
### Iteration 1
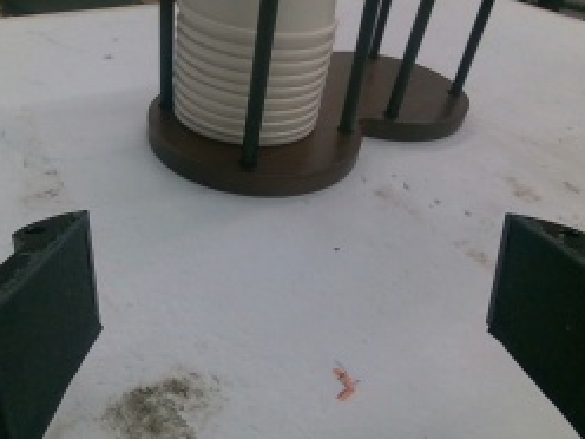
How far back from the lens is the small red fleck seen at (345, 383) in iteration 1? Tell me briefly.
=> It's roughly 15.1 centimetres from the lens.

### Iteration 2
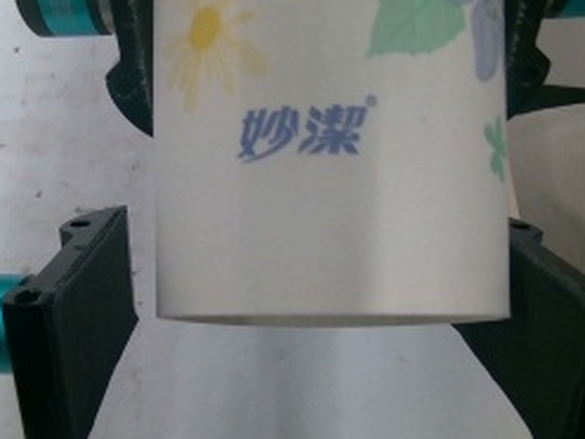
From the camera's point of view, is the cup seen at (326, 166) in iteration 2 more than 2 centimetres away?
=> Yes.

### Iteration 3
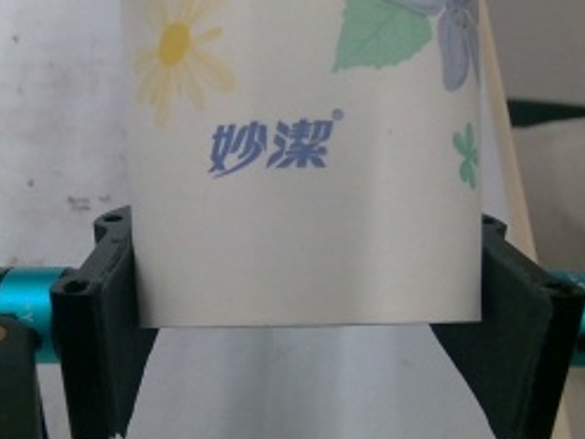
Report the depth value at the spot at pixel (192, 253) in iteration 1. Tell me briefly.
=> That's 18.7 centimetres.
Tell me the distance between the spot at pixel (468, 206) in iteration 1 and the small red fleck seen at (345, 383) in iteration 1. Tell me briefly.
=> Just about 12.6 centimetres.
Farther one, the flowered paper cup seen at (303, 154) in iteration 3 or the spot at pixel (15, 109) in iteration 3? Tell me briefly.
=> The spot at pixel (15, 109) in iteration 3 sits farther back.
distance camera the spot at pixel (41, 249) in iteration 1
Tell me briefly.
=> Its depth is about 8.1 centimetres.
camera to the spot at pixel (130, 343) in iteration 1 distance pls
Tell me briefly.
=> 14.9 centimetres.
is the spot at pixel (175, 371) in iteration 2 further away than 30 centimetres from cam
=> No.
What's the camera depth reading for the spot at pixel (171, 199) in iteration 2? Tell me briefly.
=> Estimated at 7.4 centimetres.
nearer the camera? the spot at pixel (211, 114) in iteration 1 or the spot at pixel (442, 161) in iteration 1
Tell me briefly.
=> The spot at pixel (211, 114) in iteration 1, it seems.
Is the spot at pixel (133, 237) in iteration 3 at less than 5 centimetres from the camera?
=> No.
